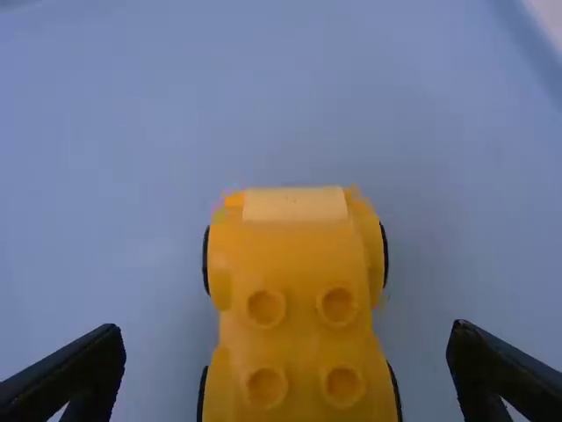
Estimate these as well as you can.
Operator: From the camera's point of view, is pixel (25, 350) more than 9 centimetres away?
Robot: Yes
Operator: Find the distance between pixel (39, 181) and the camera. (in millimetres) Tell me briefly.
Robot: From the lens, pixel (39, 181) is about 154 millimetres away.
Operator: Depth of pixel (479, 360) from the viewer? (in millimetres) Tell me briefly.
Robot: Pixel (479, 360) has a depth from the camera of 79 millimetres.
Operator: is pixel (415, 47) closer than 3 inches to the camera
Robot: No
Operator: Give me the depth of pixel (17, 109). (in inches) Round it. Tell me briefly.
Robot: The camera sees pixel (17, 109) at a depth of 6 inches.
